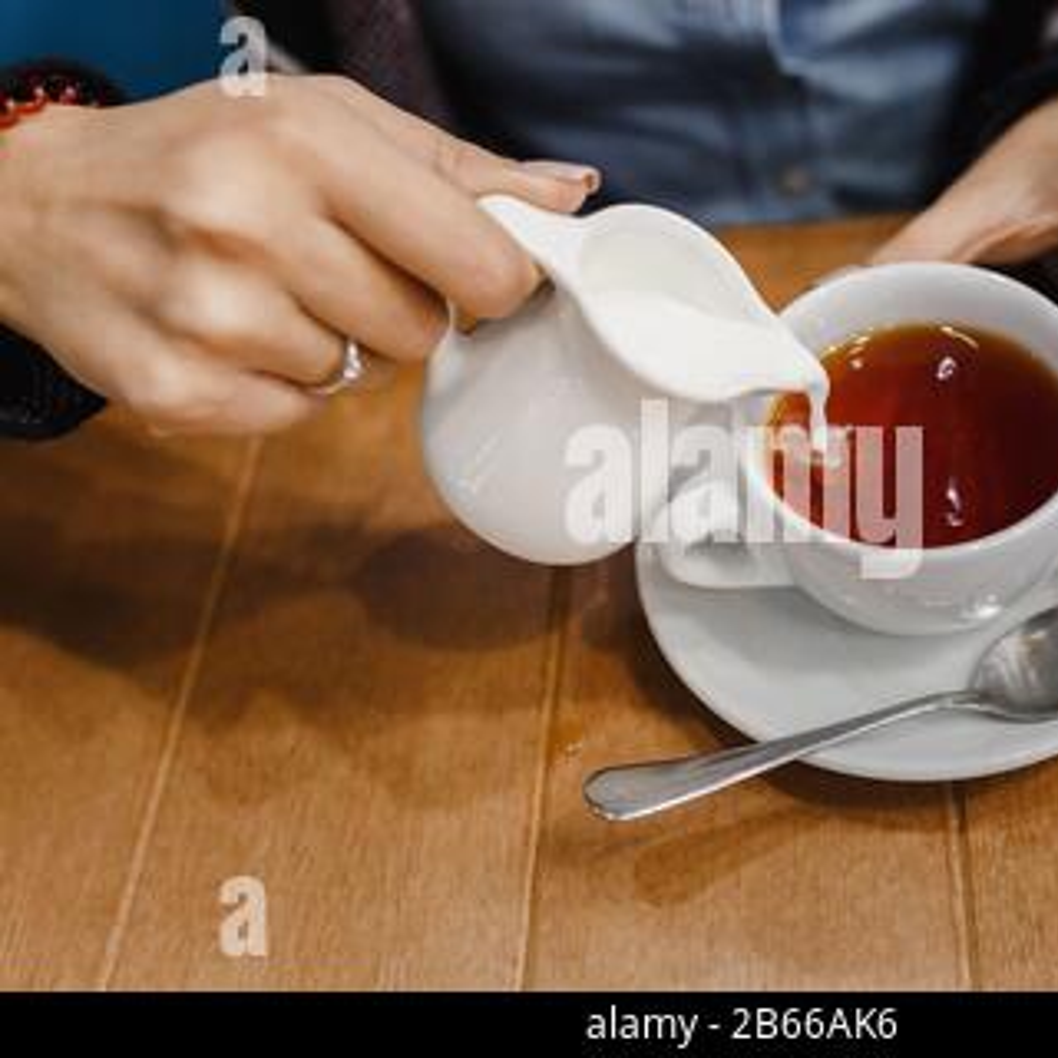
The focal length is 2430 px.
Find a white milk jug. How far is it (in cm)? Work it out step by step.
Position in the image: (596, 378)
Edges: (454, 510), (725, 252)
Size in the image = √((725 − 454)² + (510 − 252)²) = 374 px
Actual size ≈ 8.6 cm
Depth = focal length × actual size ÷ size in the image = 2430 × 8.6 ÷ 374 = 55.9 cm
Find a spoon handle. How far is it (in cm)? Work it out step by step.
Position in the image: (738, 765)
Edges: (590, 805), (980, 695)
Size in the image = √((980 − 590)² + (805 − 695)²) = 405 px
Actual size ≈ 9.9 cm
Depth = focal length × actual size ÷ size in the image = 2430 × 9.9 ÷ 405 = 59.4 cm
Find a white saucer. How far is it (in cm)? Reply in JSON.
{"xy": [867, 666], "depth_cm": 62.0}
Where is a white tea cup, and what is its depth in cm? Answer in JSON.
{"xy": [881, 567], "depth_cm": 57.8}
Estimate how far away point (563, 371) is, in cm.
55.3
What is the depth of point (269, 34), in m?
0.811
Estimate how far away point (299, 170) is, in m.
0.542
